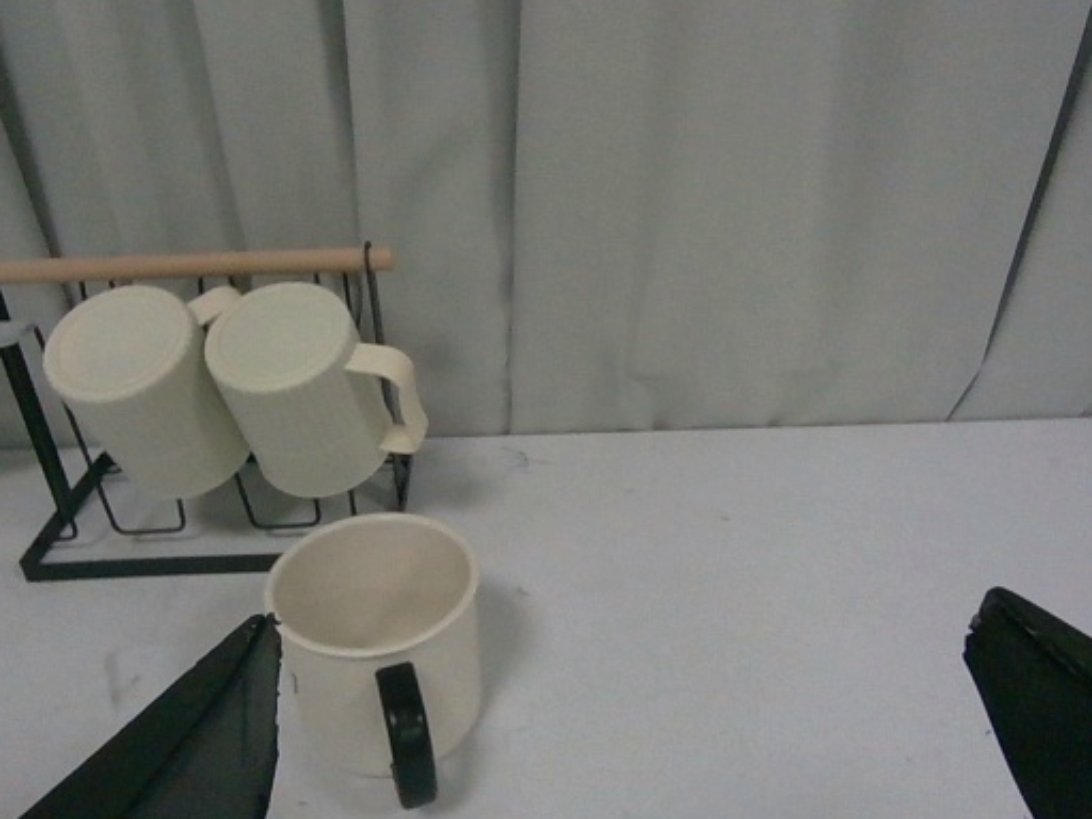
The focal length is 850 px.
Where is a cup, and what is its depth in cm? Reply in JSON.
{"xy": [372, 600], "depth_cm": 43.7}
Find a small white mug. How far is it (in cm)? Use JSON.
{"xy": [295, 372], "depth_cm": 40.9}
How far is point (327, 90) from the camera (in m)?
0.472
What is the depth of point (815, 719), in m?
0.406
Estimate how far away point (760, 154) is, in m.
0.503
